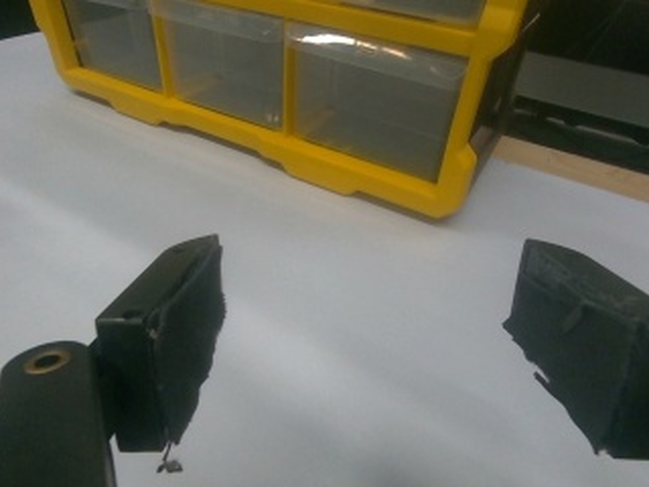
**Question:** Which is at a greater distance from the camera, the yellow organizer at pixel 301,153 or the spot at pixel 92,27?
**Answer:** the spot at pixel 92,27

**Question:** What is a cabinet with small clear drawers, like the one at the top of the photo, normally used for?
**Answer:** It is normally used to store and sort small parts such as screws.

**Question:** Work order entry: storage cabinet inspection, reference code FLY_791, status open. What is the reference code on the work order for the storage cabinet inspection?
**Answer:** The reference code is FLY_791.

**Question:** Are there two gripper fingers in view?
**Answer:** Yes, one on each side.

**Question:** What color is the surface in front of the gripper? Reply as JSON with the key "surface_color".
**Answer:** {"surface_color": "white"}

